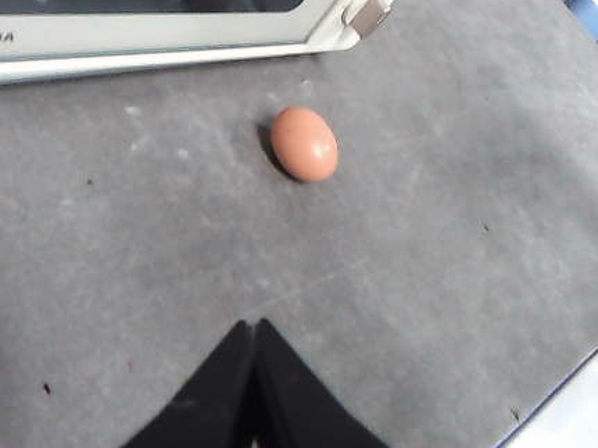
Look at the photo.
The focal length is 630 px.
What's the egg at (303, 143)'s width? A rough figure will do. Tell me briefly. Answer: Around 5 cm across.
